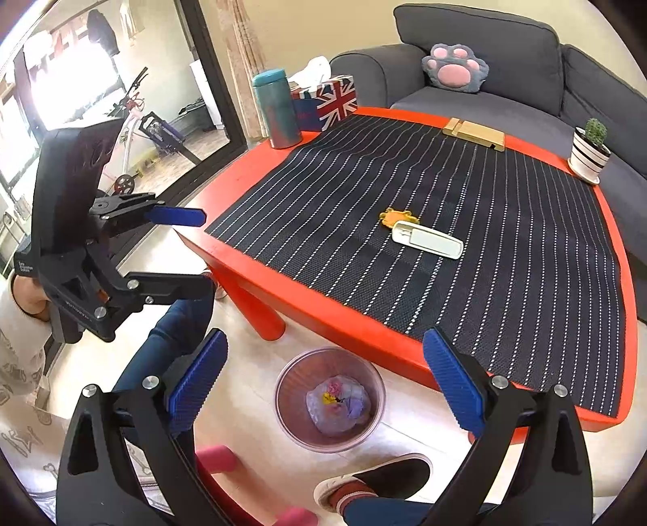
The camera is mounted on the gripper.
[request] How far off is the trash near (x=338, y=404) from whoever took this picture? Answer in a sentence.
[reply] The z-distance from the camera to the trash near (x=338, y=404) is 0.539 meters.
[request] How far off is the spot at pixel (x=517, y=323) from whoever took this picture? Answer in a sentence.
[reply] The z-distance from the camera to the spot at pixel (x=517, y=323) is 0.171 meters.
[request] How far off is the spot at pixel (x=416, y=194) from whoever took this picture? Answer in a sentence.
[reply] The z-distance from the camera to the spot at pixel (x=416, y=194) is 0.296 meters.
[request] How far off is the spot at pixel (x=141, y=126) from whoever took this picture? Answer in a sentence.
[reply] The z-distance from the camera to the spot at pixel (x=141, y=126) is 1.152 meters.
